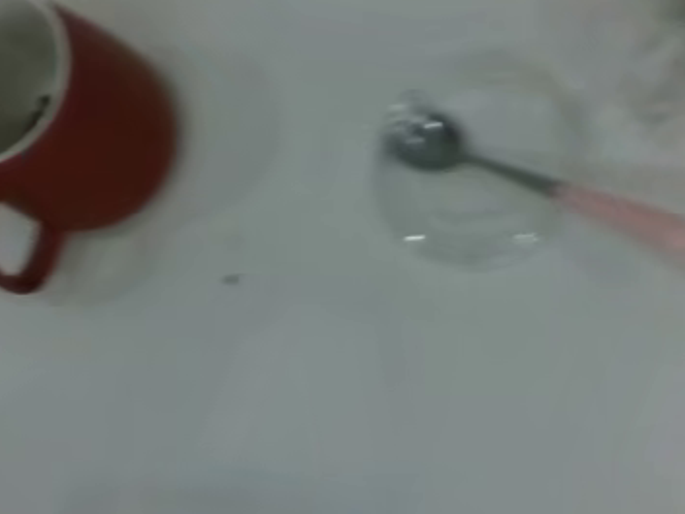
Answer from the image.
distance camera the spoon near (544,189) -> Roughly 0.482 m from the viewpoint.
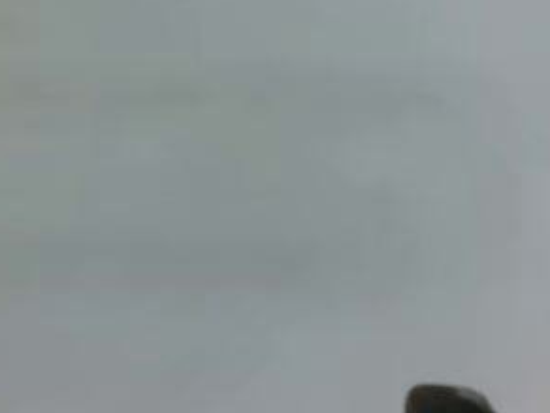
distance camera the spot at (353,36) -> Roughly 0.562 m from the viewpoint.
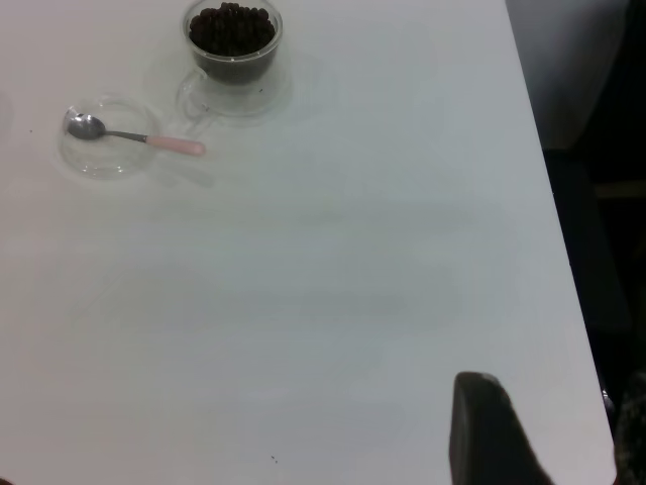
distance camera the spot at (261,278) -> Roughly 0.503 m from the viewpoint.
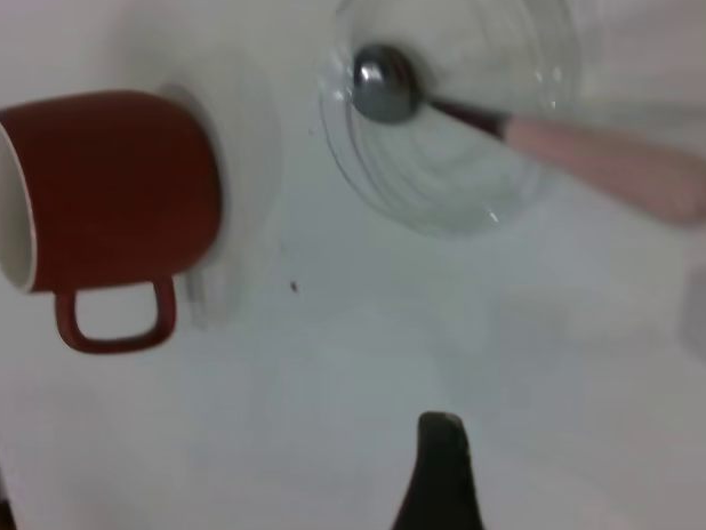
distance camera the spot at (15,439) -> Roughly 0.725 m from the viewpoint.
